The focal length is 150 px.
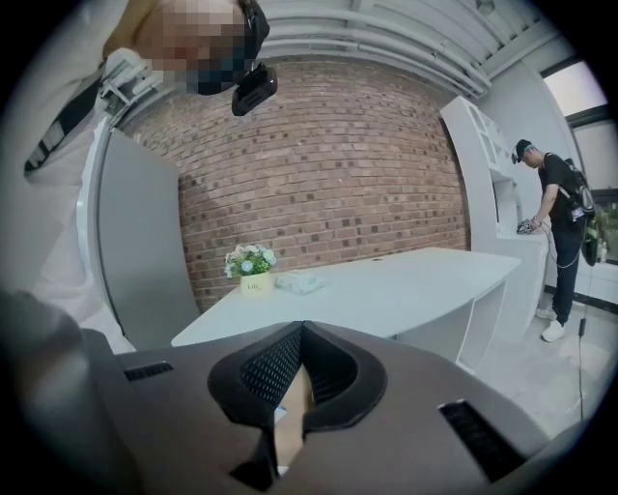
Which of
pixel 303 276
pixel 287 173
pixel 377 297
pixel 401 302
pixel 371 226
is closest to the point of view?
pixel 401 302

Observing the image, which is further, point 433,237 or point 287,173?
point 433,237

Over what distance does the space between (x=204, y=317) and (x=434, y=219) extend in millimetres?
1375

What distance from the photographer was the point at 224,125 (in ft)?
2.274

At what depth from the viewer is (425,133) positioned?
793 millimetres

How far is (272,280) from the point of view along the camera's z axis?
541 mm

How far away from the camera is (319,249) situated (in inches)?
32.08

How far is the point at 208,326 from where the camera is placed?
1.023 ft

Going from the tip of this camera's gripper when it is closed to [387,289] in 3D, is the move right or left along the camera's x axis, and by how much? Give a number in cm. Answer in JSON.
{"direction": "right", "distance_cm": 24.7}

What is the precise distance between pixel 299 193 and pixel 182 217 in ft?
2.464

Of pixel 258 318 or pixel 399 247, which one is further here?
pixel 399 247

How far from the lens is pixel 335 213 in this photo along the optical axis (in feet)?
2.631

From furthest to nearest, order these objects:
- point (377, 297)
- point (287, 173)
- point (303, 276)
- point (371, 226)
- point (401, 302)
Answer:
point (371, 226), point (287, 173), point (303, 276), point (377, 297), point (401, 302)

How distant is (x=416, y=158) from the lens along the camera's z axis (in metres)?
0.807

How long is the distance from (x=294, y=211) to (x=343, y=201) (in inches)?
11.23

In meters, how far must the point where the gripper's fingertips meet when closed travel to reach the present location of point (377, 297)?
0.341

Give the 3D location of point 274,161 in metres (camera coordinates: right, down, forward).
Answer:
(-0.194, -0.485, 0.749)

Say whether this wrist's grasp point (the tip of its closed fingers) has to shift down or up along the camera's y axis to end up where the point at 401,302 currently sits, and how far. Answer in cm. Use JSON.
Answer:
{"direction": "down", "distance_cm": 8.5}

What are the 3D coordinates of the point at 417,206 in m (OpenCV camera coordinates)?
(0.737, -0.277, 0.837)

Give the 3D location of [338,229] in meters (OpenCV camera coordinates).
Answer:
(0.167, -0.100, 0.812)

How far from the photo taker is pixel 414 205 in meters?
0.834

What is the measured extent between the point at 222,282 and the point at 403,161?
1.402m

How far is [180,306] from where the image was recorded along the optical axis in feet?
1.934

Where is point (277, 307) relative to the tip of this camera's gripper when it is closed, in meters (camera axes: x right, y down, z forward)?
(-0.083, 0.121, 0.289)

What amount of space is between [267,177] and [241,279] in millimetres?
574

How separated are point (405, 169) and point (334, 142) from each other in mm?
506
